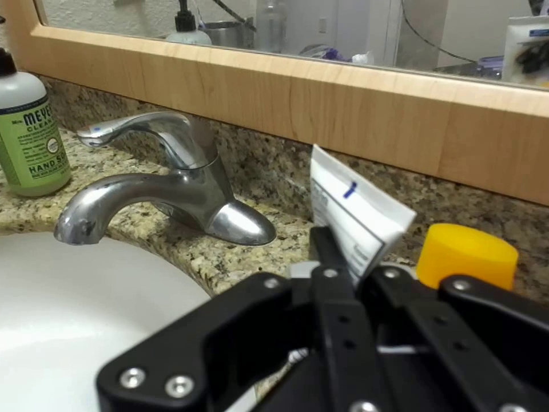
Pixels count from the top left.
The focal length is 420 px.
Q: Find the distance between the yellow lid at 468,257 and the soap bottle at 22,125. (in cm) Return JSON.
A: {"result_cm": 41.8}
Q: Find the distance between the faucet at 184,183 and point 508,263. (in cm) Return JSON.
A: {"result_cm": 26.5}
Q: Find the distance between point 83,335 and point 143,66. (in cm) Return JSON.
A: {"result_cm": 28.5}
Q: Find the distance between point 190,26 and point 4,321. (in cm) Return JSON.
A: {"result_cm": 42.8}
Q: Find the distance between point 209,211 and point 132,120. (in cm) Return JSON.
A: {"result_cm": 11.1}
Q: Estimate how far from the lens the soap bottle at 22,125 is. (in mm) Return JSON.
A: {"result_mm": 412}
